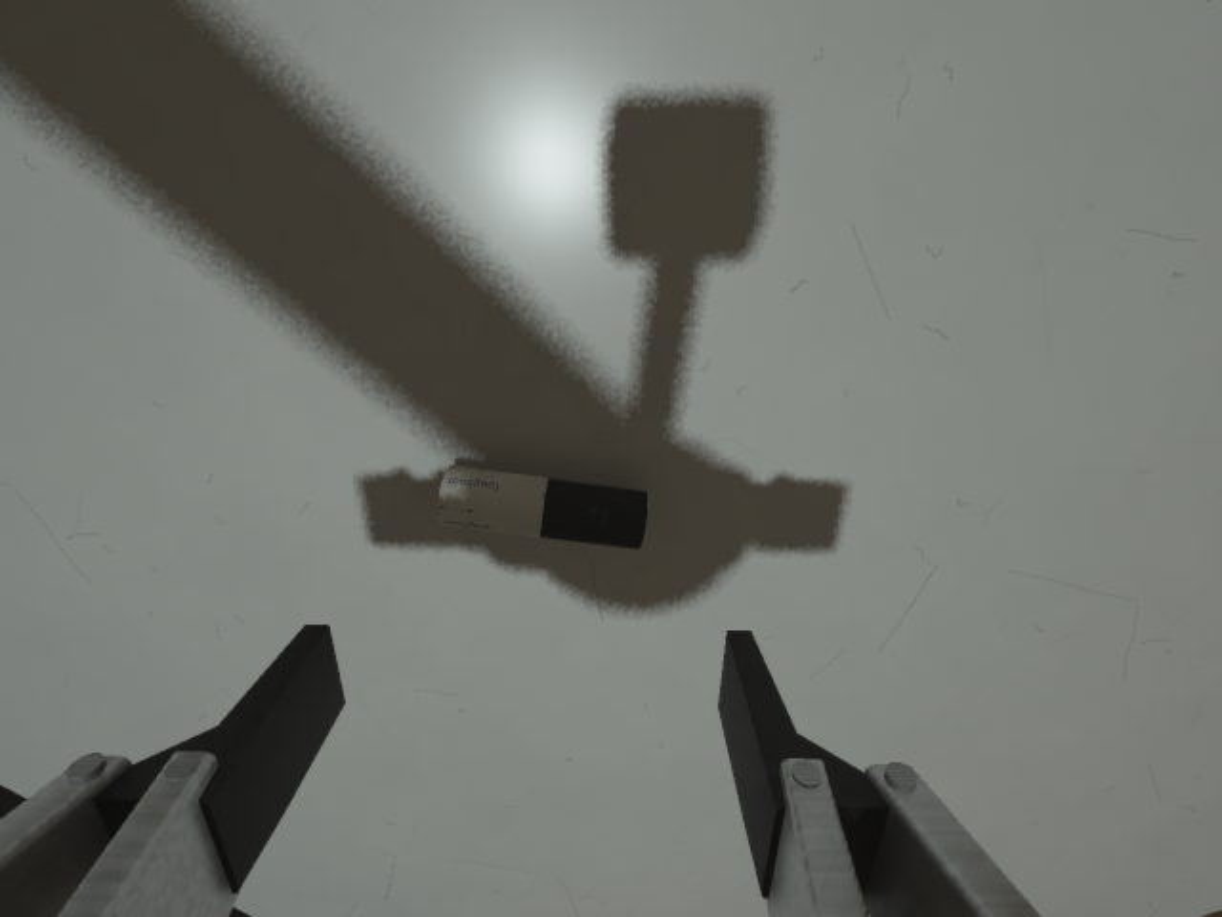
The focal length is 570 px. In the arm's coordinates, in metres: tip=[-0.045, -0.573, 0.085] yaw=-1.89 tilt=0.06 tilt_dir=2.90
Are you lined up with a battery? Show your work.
Battery: pixel (543, 507)
Going straight down, the gripper lands at: (555, 513)
Gap right in the picture ≈ -0.005 m
Gap up in the picture ≈ 0.002 m
Picture right, in the arm's axes = (cos(yaw), sin(yaw)) = (cos(-1.89), sin(-1.89)) = (-0.314, -0.949)
Picture up, in the arm's axes = (-sin(yaw), cos(yaw)) = (0.949, -0.314)
Move = gap right · picture right + gap up · picture up = -0.005 · (-0.314, -0.949) + 0.002 · (0.949, -0.314) = (0.003, 0.004) m
New position = tip + move = (-0.045, -0.573) + (0.003, 0.004) = (-0.042, -0.569) m
Distance to move = √(0.003² + 0.004²) = 0.005 m
Lined up (within 0.02 m)? 0.005 < 0.02, so yes
